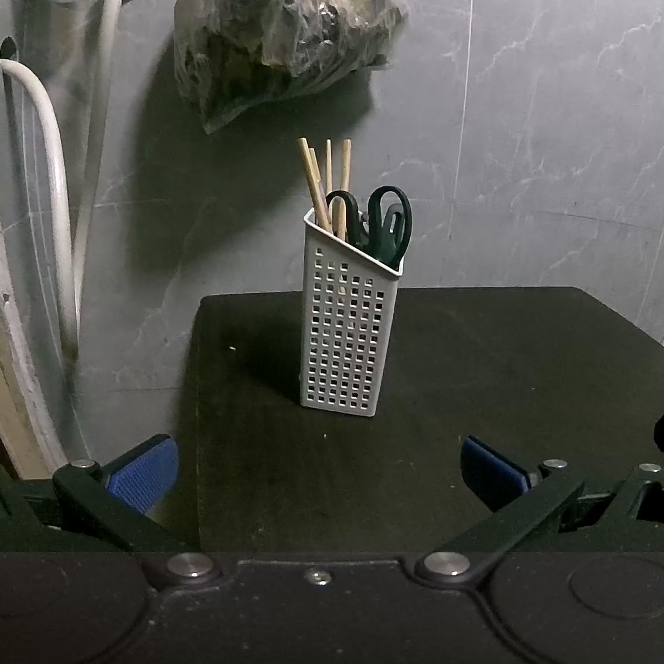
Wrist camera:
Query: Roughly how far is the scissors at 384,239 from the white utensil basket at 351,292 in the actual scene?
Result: approximately 65 millimeters
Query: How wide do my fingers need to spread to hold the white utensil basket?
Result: approximately 72 millimeters
